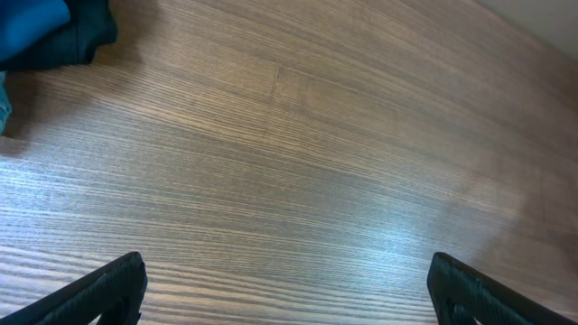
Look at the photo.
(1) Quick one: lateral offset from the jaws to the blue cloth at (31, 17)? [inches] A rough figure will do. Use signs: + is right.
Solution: -6
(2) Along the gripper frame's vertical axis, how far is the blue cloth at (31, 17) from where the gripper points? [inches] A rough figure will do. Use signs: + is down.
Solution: -3
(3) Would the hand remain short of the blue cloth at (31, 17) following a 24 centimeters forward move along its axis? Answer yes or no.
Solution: no
